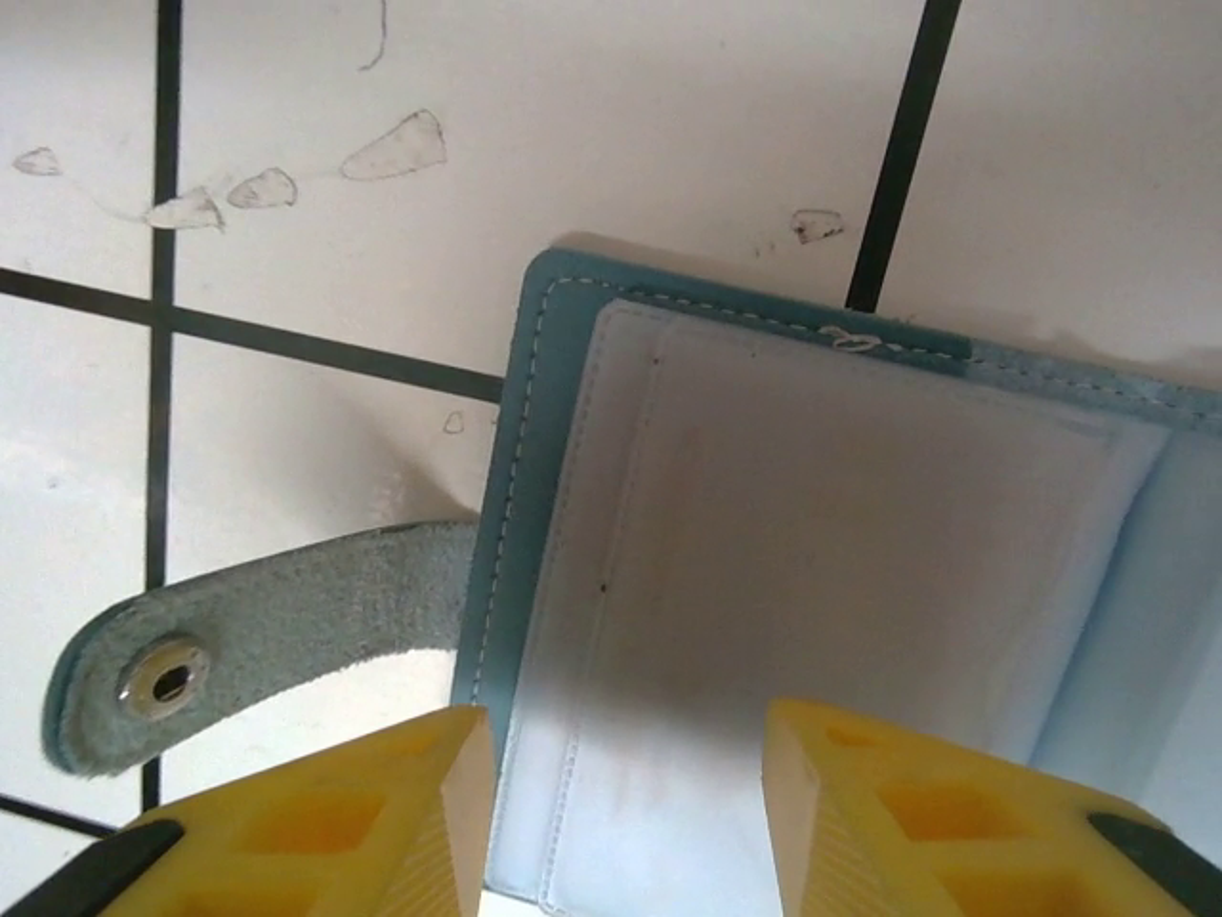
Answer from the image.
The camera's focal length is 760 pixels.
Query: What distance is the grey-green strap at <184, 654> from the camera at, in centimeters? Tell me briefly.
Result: Looking through the camera, the grey-green strap at <184, 654> is about 8.3 centimeters away.
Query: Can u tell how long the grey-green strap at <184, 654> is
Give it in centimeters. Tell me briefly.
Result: The longest side of the grey-green strap at <184, 654> is approximately 5.6 centimeters.
